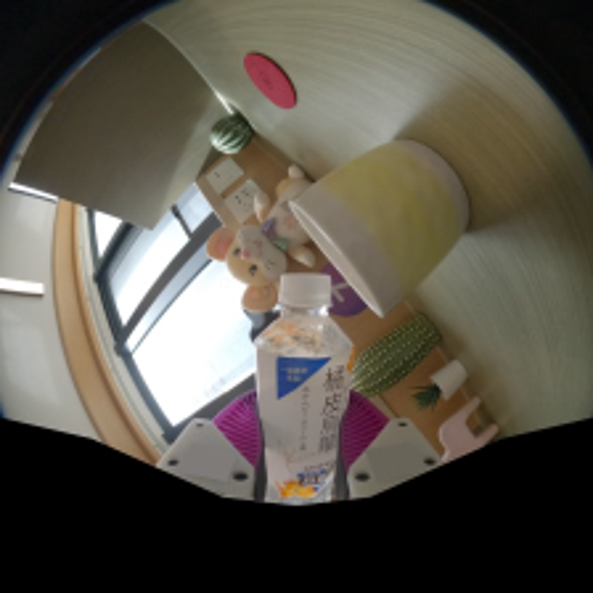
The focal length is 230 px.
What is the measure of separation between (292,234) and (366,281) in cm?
31.3

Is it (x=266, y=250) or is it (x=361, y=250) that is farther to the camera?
(x=266, y=250)

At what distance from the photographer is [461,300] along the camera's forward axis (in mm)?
192

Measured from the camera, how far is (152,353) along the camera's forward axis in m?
1.371

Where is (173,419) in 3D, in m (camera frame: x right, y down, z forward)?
(-0.872, 0.872, 1.280)

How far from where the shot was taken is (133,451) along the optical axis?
86.1cm

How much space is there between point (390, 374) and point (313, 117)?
14.89 inches

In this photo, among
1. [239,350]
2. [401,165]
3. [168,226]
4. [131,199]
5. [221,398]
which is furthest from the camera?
[168,226]

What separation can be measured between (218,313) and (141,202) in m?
0.853

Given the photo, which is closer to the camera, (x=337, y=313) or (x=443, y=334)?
(x=443, y=334)

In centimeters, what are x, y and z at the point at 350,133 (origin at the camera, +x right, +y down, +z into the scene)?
(4.5, -13.7, 15.6)

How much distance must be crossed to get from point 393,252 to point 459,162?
67 millimetres

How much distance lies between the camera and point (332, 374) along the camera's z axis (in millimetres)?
103

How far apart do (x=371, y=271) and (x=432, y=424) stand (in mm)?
518

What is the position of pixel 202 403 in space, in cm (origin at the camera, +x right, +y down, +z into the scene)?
(-58.2, 66.3, 122.6)

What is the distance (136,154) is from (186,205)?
993 mm

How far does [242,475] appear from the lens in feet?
0.213

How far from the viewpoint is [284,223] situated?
39.5cm

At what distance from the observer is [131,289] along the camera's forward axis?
1408mm

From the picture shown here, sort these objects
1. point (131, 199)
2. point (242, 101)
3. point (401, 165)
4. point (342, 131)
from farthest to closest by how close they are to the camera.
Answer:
point (131, 199)
point (242, 101)
point (342, 131)
point (401, 165)

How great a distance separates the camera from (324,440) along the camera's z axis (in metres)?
0.107

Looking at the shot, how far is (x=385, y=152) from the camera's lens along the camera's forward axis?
0.353 ft

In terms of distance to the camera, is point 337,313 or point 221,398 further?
point 221,398
